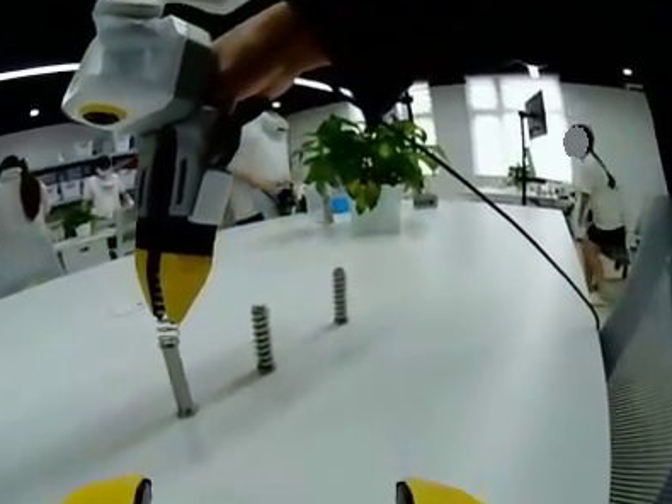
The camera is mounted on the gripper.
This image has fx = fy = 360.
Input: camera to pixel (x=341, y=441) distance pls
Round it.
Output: 19cm.
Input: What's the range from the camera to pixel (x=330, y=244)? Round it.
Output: 85cm.
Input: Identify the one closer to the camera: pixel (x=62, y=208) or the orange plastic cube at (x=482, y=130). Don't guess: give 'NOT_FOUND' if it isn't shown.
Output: NOT_FOUND
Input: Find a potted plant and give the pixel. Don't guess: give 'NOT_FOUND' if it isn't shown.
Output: (x=375, y=157)
